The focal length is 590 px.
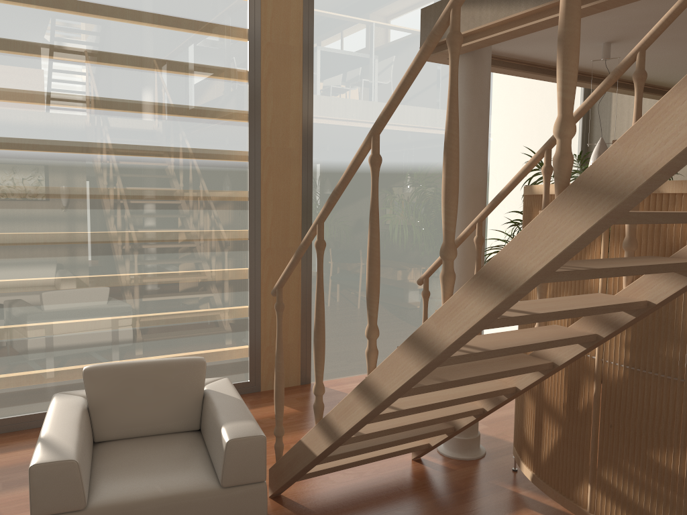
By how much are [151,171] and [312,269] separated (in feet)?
4.96

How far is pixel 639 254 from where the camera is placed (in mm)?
2454

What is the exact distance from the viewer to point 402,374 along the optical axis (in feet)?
6.70

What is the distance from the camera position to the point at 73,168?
13.1 feet

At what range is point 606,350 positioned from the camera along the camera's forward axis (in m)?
2.60

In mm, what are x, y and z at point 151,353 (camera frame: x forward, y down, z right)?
(4354, 700, -1407)

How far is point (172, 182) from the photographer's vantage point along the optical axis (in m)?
4.32

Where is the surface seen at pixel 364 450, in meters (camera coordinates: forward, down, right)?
(2.93, 0.95, 0.10)

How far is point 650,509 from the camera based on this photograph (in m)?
2.45

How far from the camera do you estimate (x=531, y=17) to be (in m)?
2.91

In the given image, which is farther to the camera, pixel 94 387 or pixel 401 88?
pixel 94 387

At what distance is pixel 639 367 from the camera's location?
8.13 feet

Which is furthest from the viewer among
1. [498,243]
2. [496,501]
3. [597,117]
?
[597,117]

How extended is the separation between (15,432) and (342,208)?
9.56 ft

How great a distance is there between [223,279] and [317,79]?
5.91 feet

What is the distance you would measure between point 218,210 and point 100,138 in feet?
3.16

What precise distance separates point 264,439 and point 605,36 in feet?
9.19

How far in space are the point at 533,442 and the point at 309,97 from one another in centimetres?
311

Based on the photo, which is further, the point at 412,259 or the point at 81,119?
the point at 412,259

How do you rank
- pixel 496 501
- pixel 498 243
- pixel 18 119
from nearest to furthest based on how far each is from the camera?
pixel 496 501, pixel 18 119, pixel 498 243

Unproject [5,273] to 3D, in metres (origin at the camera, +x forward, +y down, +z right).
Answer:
(3.83, 0.10, -2.18)

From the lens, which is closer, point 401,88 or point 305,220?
point 401,88

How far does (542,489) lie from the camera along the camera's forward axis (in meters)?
3.00
